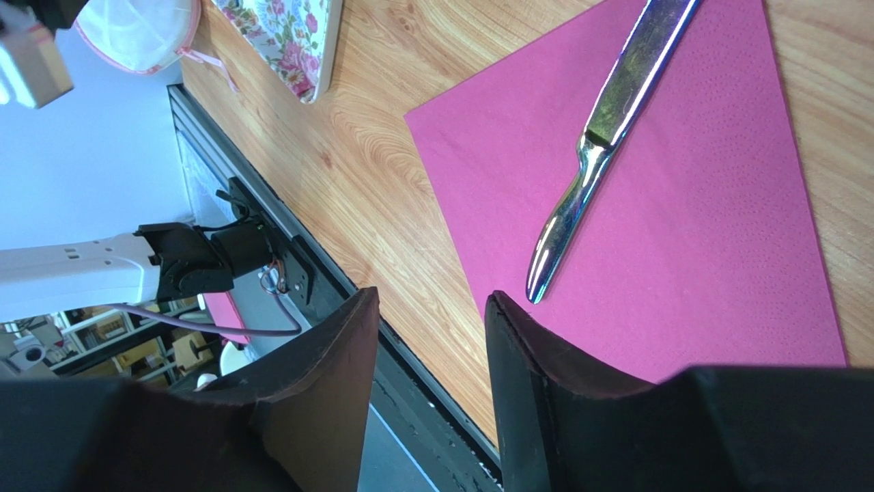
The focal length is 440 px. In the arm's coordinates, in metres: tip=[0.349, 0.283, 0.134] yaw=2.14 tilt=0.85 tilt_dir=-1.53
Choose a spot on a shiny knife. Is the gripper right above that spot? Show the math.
Shiny knife: pixel (663, 21)
Where the gripper would land: (592, 200)
Gap right in the picture ≈ 0.018 m
Gap up in the picture ≈ 0.081 m
Picture right, in the arm's axes = (cos(yaw), sin(yaw)) = (cos(2.14), sin(2.14)) = (-0.539, 0.842)
Picture up, in the arm's axes = (-sin(yaw), cos(yaw)) = (-0.842, -0.539)
Move = gap right × picture right + gap up × picture up = 0.018 × (-0.539, 0.842) + 0.081 × (-0.842, -0.539) = (-0.078, -0.029) m
New position = tip + move = (0.349, 0.283) + (-0.078, -0.029) = (0.271, 0.254) m
Length of the move = √((-0.078)² + (-0.029)²) = 0.083 m
Lined up (within 0.02 m)? 0.083 ≥ 0.02, so no
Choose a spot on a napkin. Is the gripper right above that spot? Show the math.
Napkin: pixel (690, 285)
Where the gripper would land: (592, 200)
Gap right in the picture ≈ 0.053 m
Gap up in the picture ≈ -0.029 m
Picture right, in the arm's axes = (cos(yaw), sin(yaw)) = (cos(2.14), sin(2.14)) = (-0.539, 0.842)
Picture up, in the arm's axes = (-sin(yaw), cos(yaw)) = (-0.842, -0.539)
Move = gap right × picture right + gap up × picture up = 0.053 × (-0.539, 0.842) + (-0.029) × (-0.842, -0.539) = (-0.004, 0.060) m
New position = tip + move = (0.349, 0.283) + (-0.004, 0.060) = (0.345, 0.343) m
Length of the move = √((-0.004)² + 0.060²) = 0.060 m
Lined up (within 0.02 m)? 0.060 ≥ 0.02, so no
